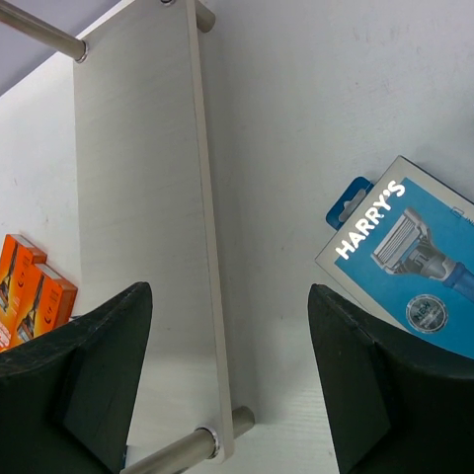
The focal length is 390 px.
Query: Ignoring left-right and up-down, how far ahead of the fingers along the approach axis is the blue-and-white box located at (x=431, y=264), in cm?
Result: 8.6 cm
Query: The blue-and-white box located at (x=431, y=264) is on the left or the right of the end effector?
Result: right
